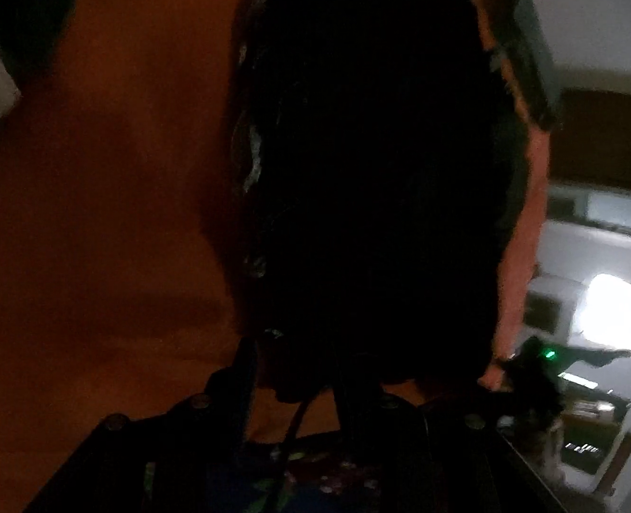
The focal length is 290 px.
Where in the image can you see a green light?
[547, 353]

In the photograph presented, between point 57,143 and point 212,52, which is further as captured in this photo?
point 212,52

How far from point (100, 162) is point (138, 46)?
0.068 m

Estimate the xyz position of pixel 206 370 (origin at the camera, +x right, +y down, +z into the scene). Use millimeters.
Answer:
(-67, 71, 162)

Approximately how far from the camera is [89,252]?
0.116 m

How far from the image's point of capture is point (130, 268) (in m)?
0.134

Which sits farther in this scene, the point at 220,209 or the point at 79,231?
the point at 220,209

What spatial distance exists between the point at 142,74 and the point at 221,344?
0.164 m

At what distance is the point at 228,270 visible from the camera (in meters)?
0.165

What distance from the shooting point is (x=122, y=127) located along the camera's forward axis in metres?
0.114

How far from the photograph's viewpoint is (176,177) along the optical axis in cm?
14.0

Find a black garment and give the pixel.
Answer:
[371, 175]

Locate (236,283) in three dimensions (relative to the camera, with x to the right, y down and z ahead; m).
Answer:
(-0.047, 0.016, 0.168)

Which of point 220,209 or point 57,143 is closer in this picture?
point 57,143

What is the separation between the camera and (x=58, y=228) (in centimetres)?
10.2

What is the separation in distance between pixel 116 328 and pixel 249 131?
134mm

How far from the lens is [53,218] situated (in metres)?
0.099

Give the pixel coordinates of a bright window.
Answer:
(613, 313)

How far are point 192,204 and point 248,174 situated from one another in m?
0.036

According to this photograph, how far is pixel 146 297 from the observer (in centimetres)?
14.0
